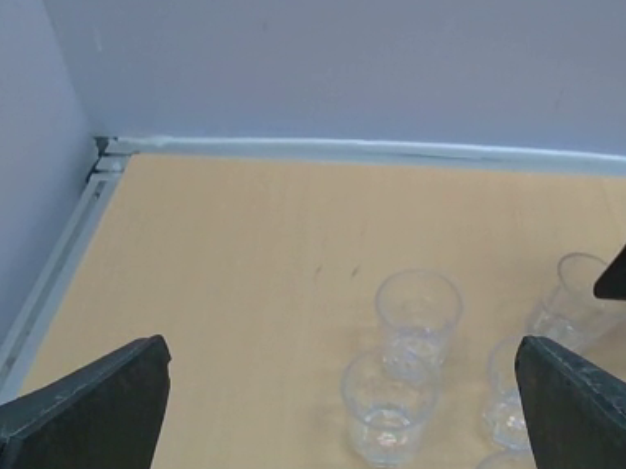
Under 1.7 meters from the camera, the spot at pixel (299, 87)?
Yes.
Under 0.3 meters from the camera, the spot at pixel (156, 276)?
No.
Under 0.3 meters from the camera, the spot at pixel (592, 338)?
No.
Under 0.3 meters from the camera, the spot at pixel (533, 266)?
No.
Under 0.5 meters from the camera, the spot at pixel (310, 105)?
No.
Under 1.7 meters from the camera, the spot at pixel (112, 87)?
Yes.
